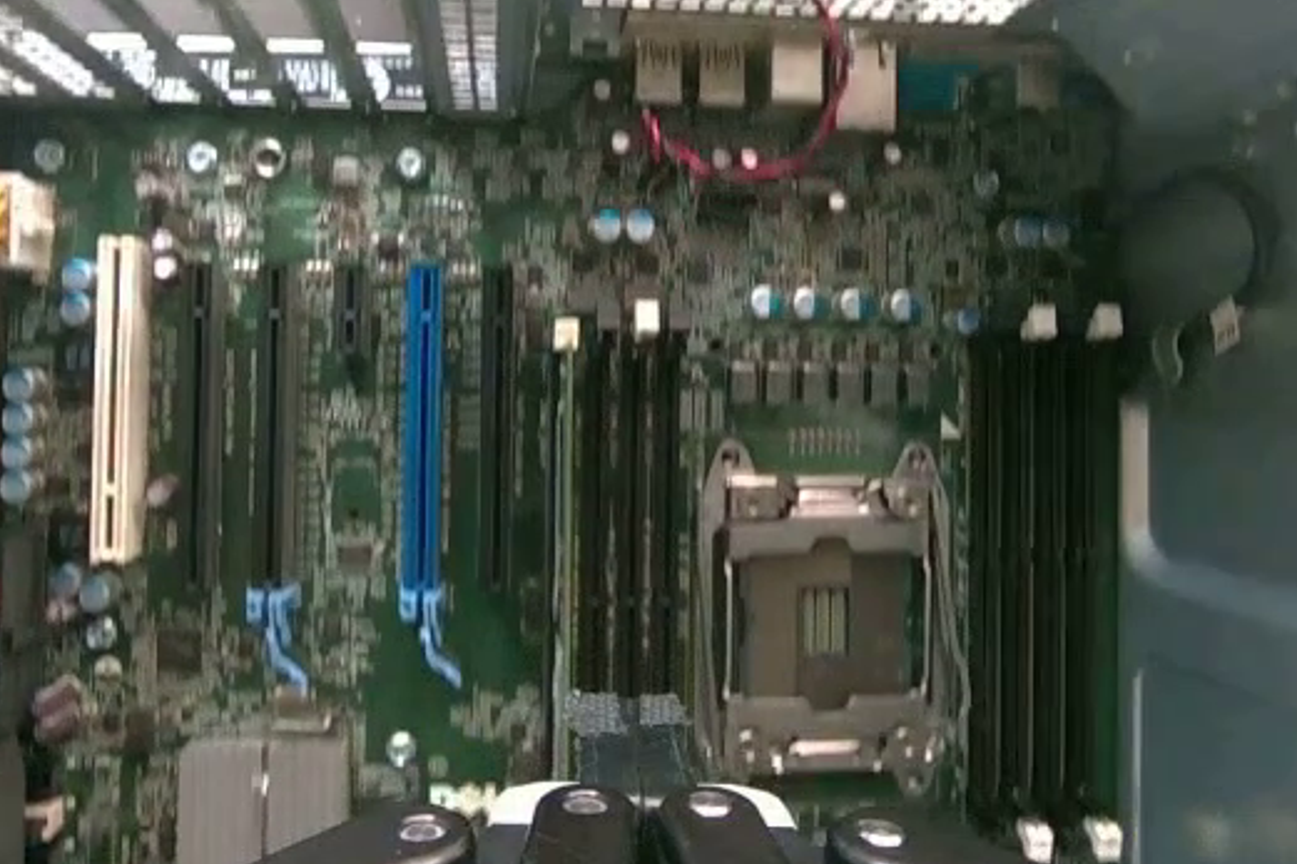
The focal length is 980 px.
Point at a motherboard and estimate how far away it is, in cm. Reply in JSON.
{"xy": [461, 461], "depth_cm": 27.8}
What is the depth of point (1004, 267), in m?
0.293
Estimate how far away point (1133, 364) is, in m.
0.290
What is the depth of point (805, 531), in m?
0.277
